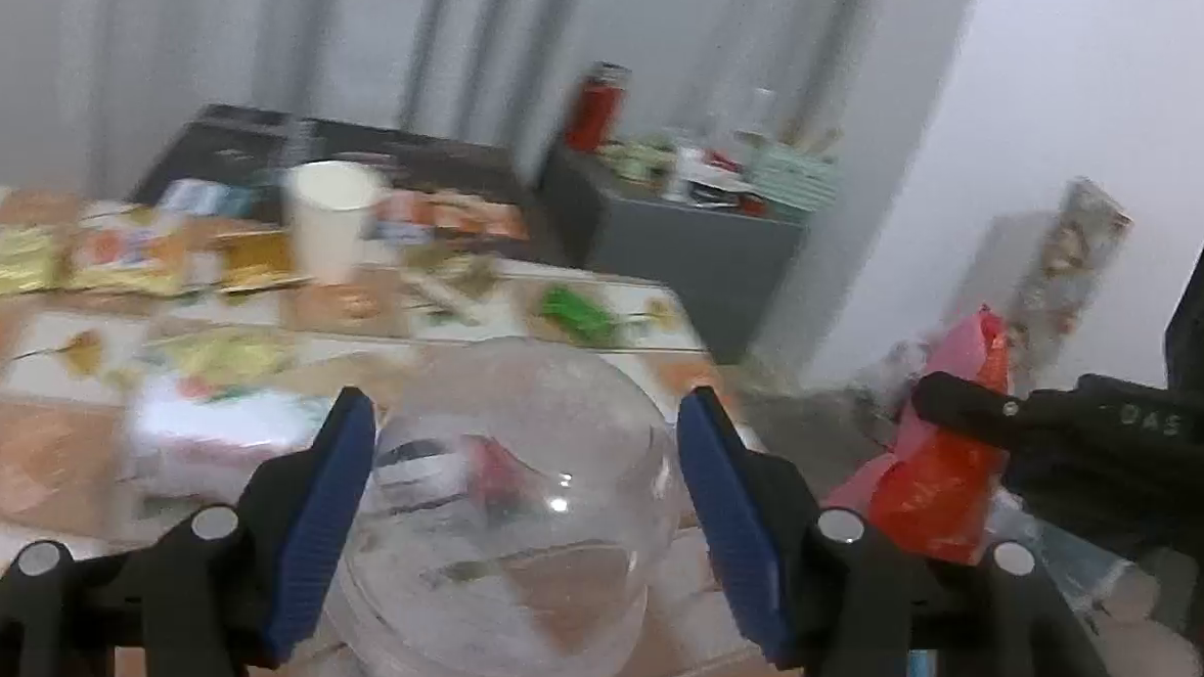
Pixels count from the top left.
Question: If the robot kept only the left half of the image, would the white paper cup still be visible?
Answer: yes

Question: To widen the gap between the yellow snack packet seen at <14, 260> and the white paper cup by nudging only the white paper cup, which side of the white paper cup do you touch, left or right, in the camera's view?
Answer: left

